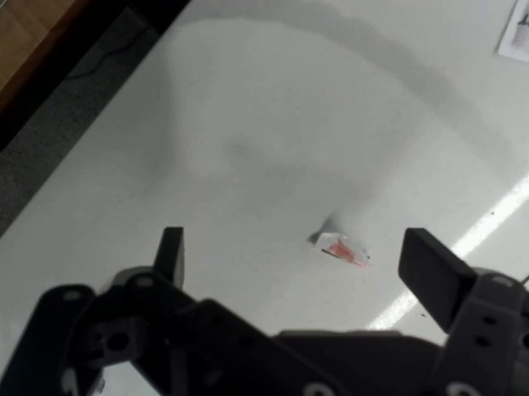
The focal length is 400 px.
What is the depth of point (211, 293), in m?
0.205
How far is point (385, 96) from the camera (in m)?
0.186
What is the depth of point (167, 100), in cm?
19.3
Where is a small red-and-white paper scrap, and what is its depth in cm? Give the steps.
Position in the image: (334, 242)
Edges: (319, 237), (368, 259)
Span in the image = √((368 − 319)² + (259 − 237)²) = 54 px
Real span ≈ 2.6 cm
Depth = focal length × real span / span in the image = 400 × 2.6 / 54 = 19.3 cm
